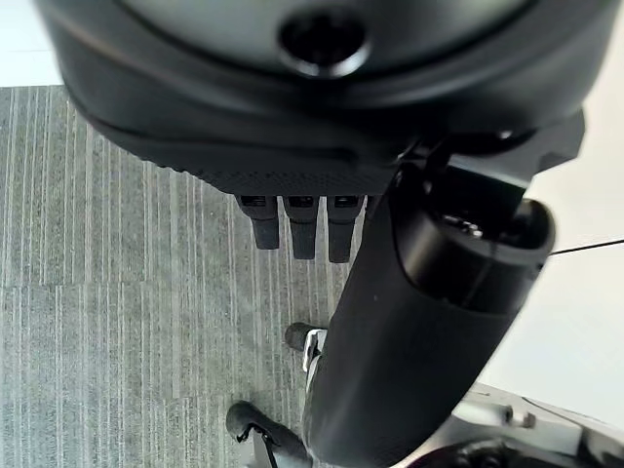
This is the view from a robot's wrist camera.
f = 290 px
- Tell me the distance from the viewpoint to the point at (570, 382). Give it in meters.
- 0.37 m
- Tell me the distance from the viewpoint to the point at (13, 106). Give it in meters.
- 0.57 m
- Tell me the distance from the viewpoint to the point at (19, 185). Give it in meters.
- 0.56 m
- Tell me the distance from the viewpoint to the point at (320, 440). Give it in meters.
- 0.10 m
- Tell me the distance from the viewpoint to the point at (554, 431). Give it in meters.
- 0.08 m
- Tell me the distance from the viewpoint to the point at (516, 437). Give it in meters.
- 0.08 m
